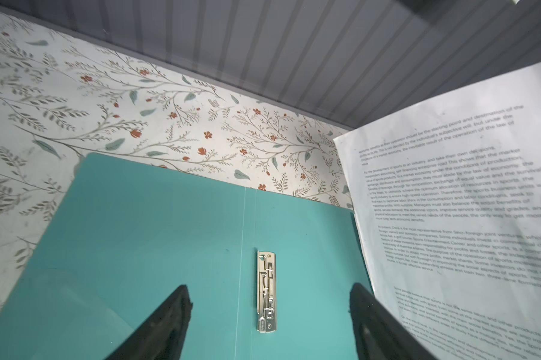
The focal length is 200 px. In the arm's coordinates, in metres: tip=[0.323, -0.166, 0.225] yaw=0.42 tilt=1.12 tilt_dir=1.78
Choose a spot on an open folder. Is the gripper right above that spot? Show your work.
Open folder: at (167, 234)
Where the gripper would land: (202, 319)
Gap right in the picture ≈ -0.062 m
Gap up in the picture ≈ 0.094 m
Picture right, in the arm's axes = (cos(yaw), sin(yaw)) = (cos(0.42), sin(0.42)) = (0.913, 0.408)
Picture up, in the arm's axes = (-sin(yaw), cos(yaw)) = (-0.408, 0.913)
Move = gap right × picture right + gap up × picture up = -0.062 × (0.913, 0.408) + 0.094 × (-0.408, 0.913) = (-0.095, 0.061) m
New position = tip + move = (0.323, -0.166) + (-0.095, 0.061) = (0.228, -0.105) m
Length of the move = √((-0.095)² + 0.061²) = 0.113 m
Lined up (within 0.02 m)? 0.113 ≥ 0.02, so no
